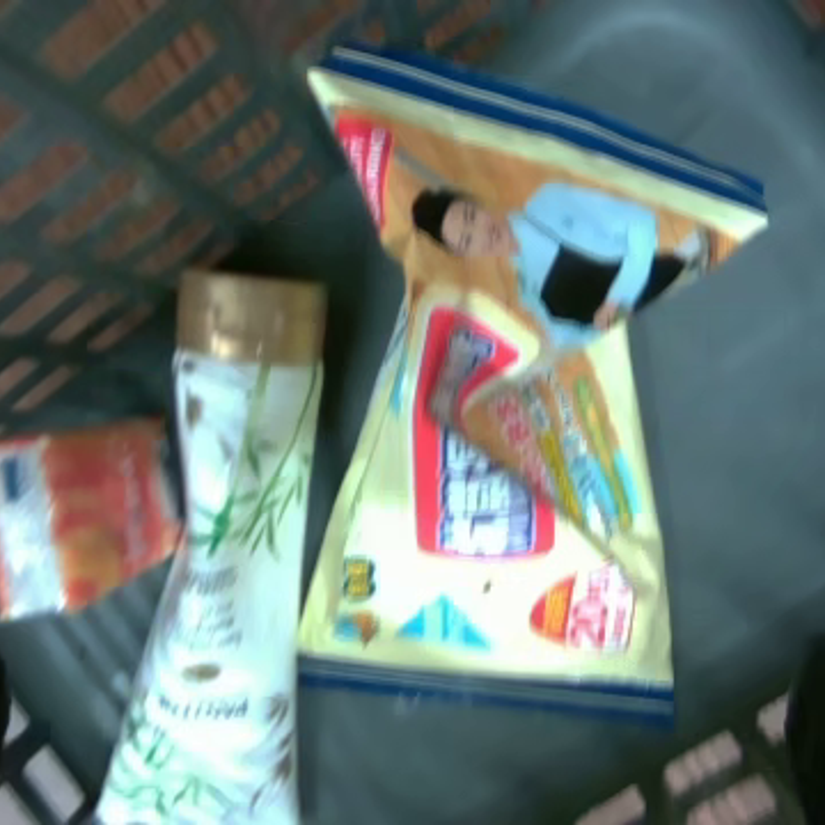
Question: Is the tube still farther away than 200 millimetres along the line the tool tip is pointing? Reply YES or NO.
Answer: NO

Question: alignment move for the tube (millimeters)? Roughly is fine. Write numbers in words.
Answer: left: sixty-two millimetres, down: one hundred forty-five millimetres

